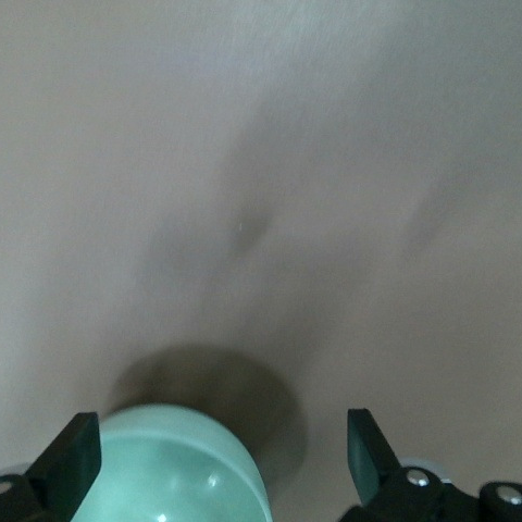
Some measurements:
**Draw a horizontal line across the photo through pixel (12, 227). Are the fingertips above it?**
No.

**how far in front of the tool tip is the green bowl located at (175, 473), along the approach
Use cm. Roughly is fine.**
7 centimetres.

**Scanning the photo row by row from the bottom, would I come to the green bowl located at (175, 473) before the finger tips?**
Yes.

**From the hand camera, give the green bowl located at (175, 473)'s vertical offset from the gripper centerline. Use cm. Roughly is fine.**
Down: 7 centimetres.

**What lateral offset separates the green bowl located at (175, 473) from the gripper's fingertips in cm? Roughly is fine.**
Left: 3 centimetres.

